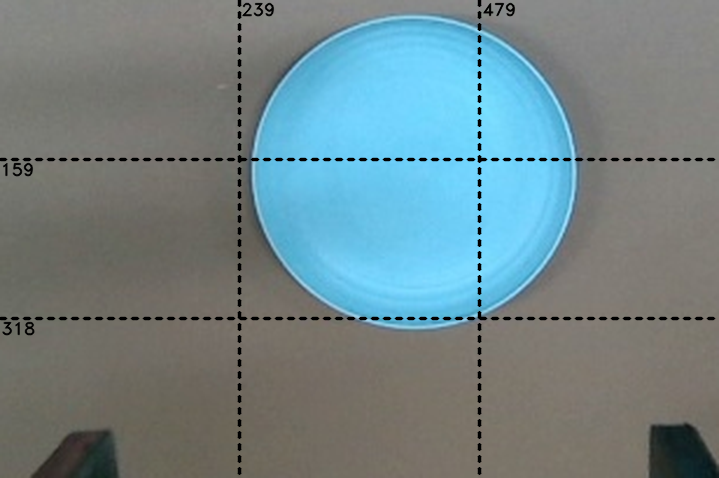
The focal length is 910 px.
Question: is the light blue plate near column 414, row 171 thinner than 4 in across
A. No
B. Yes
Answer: A

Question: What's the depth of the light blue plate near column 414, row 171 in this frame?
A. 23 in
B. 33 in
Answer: A

